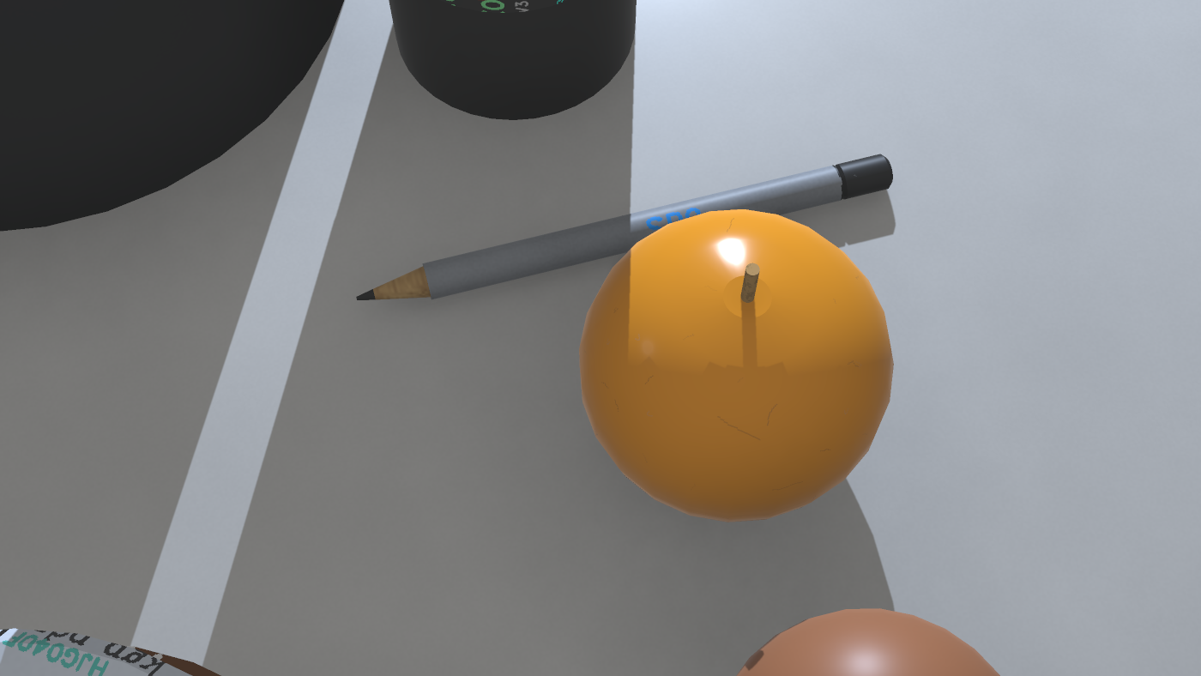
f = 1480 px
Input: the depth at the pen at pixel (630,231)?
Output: 33.4 centimeters
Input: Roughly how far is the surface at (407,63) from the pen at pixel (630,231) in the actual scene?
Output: 7.4 centimeters
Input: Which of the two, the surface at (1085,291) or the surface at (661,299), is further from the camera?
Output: the surface at (1085,291)
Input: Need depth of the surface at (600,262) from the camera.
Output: 33.9 centimeters
